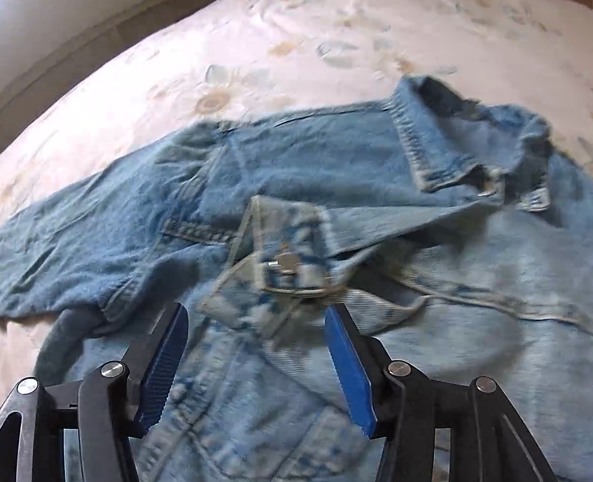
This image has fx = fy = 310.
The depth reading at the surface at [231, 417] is 0.146 metres.
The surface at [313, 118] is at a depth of 0.283 metres.
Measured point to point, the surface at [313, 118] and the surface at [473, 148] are 0.159 metres apart.
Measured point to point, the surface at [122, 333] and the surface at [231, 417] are 0.096 metres apart.
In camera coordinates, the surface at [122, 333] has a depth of 0.179 metres.
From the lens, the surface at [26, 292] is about 0.209 metres away.
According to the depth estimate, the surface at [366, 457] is 0.128 metres from the camera.
